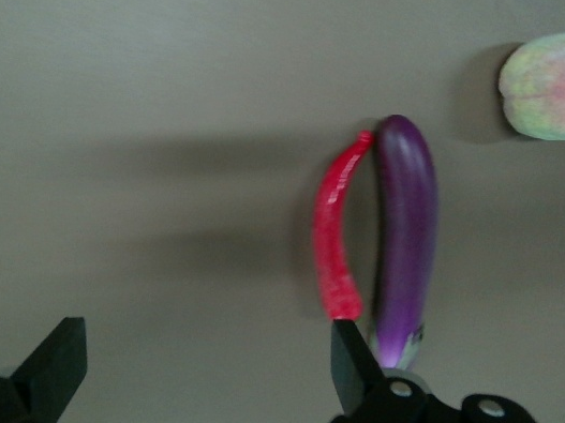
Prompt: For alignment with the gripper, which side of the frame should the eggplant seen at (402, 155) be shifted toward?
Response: left

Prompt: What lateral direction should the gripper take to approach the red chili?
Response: right

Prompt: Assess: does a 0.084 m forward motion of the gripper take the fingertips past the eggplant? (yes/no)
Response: no

